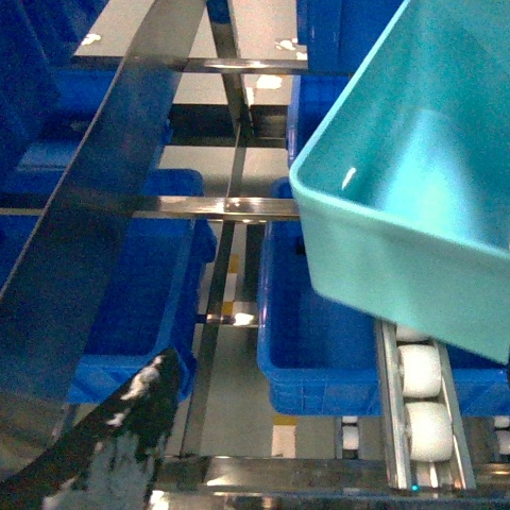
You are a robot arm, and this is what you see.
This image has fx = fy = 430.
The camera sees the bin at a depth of 35.2 centimeters.
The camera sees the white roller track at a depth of 24.6 centimeters.
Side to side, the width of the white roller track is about 2.3 centimeters.
